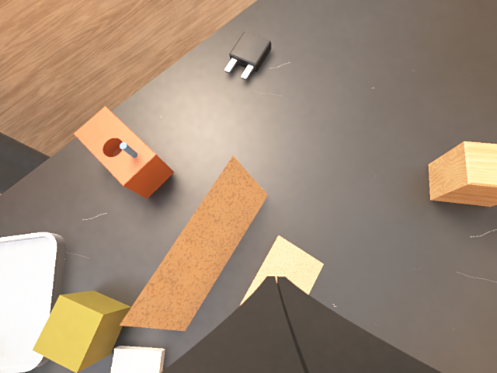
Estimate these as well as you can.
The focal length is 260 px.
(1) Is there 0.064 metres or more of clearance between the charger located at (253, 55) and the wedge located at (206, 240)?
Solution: Yes
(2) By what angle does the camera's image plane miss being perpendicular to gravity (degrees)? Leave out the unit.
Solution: 18
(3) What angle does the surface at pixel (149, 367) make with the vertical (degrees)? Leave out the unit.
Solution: 90
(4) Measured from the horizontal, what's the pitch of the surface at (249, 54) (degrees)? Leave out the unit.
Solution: 0
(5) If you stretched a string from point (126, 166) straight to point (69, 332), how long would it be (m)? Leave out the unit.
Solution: 0.137
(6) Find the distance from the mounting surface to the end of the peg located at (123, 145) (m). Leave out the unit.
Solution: 0.019
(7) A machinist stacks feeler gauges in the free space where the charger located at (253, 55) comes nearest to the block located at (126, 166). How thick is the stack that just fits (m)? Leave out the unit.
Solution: 0.123
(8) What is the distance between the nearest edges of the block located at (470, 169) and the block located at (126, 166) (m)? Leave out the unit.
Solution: 0.254
